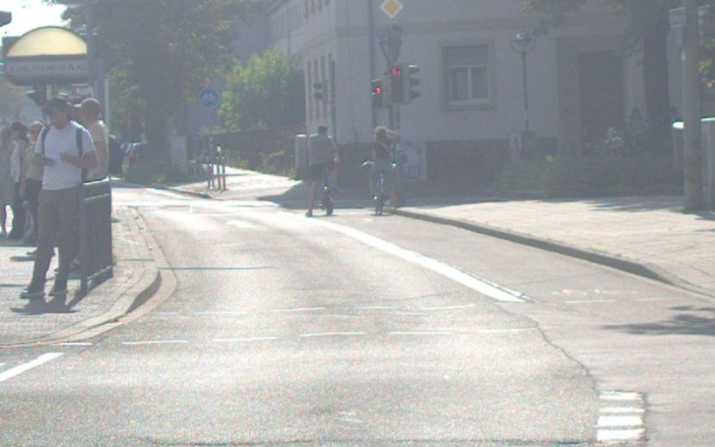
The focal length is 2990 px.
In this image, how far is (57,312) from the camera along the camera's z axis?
24.4 m

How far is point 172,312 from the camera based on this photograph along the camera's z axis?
82.9ft

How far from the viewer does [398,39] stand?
7793 cm

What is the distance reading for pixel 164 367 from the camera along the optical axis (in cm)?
1925

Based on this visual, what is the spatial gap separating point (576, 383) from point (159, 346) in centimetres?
434

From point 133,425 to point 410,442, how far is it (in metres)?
1.65

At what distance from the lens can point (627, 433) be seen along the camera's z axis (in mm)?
14709

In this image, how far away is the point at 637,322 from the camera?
77.1 feet

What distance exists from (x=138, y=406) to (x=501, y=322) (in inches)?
313

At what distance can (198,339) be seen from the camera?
21629mm

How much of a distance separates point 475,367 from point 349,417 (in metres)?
3.54

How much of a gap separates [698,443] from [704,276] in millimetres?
16009

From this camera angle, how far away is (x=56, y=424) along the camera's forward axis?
1541 cm

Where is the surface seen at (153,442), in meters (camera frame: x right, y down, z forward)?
(-1.00, 1.06, 14.60)

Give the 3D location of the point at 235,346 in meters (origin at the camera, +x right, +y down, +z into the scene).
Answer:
(-0.86, 0.86, 21.07)

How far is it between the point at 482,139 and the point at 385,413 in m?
61.9

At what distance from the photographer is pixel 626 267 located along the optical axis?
32.1 meters

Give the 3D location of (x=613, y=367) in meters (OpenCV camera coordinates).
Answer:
(1.58, 0.89, 18.65)
